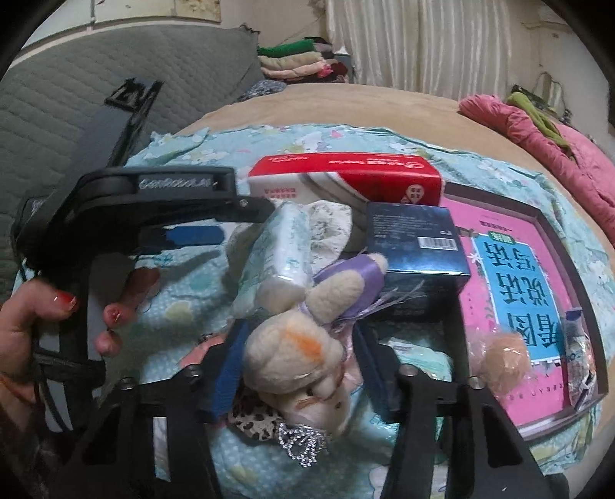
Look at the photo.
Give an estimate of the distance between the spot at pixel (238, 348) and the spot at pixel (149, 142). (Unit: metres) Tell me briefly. approx 0.817 metres
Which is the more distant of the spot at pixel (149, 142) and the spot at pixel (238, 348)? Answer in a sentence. The spot at pixel (149, 142) is more distant.
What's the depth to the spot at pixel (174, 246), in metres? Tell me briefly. Depth: 0.186 metres.
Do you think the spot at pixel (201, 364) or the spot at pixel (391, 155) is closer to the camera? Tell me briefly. The spot at pixel (201, 364), it seems.
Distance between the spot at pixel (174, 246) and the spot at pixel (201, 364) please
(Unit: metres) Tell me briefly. About 0.142 metres.
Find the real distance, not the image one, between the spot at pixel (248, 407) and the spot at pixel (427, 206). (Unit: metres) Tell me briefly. Roughly 0.196 metres.
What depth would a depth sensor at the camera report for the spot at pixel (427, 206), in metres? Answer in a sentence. Its depth is about 0.173 metres.
